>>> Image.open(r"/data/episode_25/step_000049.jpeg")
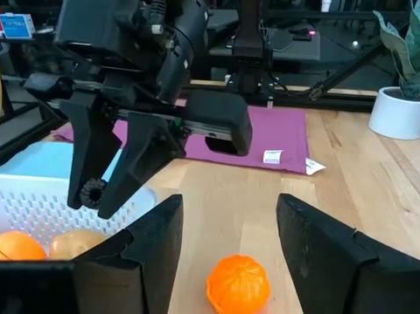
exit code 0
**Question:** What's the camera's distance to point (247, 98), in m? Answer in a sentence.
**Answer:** That's 0.670 metres.

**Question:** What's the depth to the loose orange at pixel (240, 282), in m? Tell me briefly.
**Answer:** About 0.229 metres from the camera.

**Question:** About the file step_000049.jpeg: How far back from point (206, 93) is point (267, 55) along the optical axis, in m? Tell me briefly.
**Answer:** About 0.441 metres further away.

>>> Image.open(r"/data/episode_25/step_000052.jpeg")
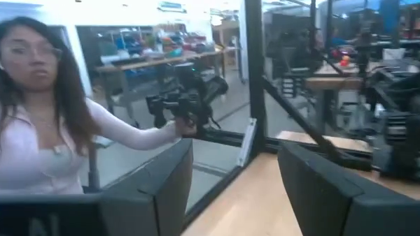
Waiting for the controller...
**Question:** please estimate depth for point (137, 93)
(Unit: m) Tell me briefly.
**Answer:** Around 4.082 metres.

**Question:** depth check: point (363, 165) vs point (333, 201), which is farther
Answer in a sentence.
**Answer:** The more distant is point (363, 165).

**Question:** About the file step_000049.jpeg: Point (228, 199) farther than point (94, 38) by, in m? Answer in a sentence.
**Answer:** It's 0.211 metres farther away.

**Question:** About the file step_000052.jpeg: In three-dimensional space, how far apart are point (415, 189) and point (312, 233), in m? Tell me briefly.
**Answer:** Approximately 0.564 metres.

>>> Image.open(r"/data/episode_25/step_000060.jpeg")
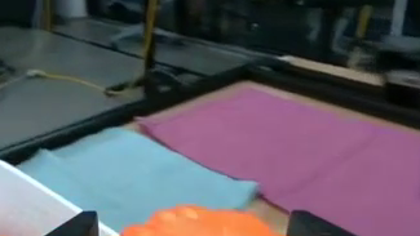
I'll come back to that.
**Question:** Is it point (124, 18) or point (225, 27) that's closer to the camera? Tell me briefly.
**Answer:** Going with point (225, 27).

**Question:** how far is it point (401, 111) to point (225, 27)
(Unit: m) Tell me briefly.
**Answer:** Approximately 3.547 metres.

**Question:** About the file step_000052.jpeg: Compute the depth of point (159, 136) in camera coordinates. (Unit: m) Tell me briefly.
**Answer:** Around 0.758 metres.

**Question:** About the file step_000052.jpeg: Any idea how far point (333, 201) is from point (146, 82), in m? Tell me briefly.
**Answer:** roughly 4.329 metres

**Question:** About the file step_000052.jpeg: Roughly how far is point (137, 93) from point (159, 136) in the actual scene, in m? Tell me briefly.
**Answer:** roughly 3.542 metres

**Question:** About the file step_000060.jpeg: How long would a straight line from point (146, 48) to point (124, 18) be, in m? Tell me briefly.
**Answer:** Roughly 2.044 metres in a straight line.

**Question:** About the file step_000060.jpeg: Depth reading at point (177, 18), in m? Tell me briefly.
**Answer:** Close to 4.325 metres.

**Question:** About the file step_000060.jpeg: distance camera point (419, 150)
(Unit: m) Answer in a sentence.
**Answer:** I'd estimate 0.522 metres.

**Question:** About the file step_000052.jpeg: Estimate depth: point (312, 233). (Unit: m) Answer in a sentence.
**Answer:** The camera is 0.077 metres from point (312, 233).

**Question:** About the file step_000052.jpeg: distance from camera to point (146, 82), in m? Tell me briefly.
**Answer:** 4.172 metres from the camera.

